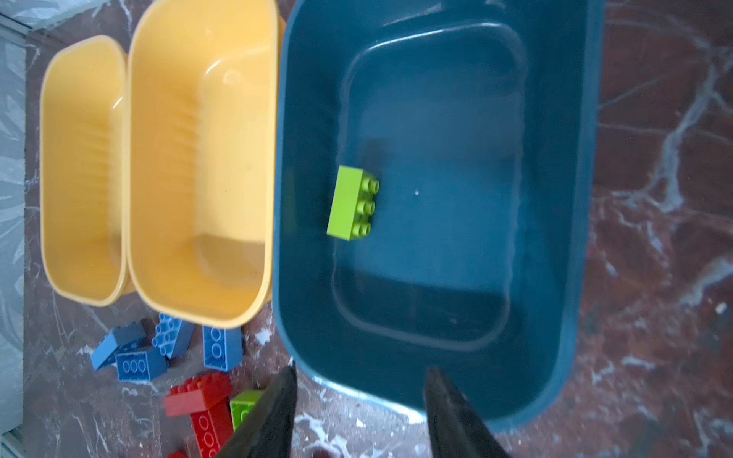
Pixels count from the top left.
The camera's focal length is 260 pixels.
If the arm adds an item to the left end of the row formed by the green lego @ column 357, row 186 and the blue lego @ column 123, row 339, which one does it go next to, the green lego @ column 357, row 186 or the blue lego @ column 123, row 339?
the blue lego
To move the red lego @ column 202, row 392 away from the middle of the image, do I slide it right or left?
left
After turning this image a quarter turn clockwise, is the green lego @ column 357, row 186 above or below the blue brick @ column 174, row 331?
below
Were both items moved onto the same ray from the camera without changing their distances, which would be the occluder, the blue brick @ column 174, row 331 or the green lego @ column 357, row 186?
the green lego
